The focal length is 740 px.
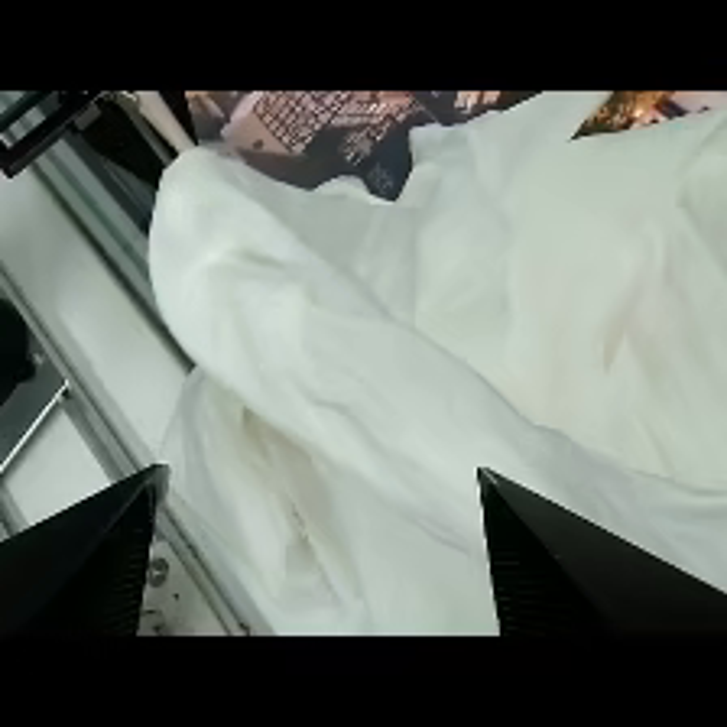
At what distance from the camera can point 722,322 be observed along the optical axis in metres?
0.409

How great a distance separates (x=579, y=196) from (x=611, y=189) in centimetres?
1.8

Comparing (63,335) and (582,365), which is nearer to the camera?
(582,365)

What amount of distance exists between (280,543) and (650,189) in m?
0.313

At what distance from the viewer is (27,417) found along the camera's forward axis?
655mm

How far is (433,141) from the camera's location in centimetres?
49.7

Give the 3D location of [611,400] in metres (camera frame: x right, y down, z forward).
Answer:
(0.170, -0.002, 0.427)

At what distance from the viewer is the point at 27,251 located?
70.9 cm

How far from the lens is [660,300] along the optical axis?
42.5 centimetres

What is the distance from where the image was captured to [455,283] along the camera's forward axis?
46.6 cm

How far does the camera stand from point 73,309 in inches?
26.26

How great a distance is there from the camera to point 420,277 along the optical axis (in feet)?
1.502

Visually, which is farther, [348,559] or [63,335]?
[63,335]

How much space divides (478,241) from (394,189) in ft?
0.279

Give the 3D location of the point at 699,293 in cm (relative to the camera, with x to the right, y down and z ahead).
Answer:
(21.4, -6.1, 41.6)

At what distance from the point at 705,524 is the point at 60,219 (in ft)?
1.922

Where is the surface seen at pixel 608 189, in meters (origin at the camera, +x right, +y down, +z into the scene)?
(0.176, -0.129, 0.448)

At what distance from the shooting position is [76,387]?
641 millimetres

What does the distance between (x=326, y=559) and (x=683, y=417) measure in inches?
8.89

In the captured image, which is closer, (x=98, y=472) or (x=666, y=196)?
(x=666, y=196)

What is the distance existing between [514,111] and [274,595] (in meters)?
0.356
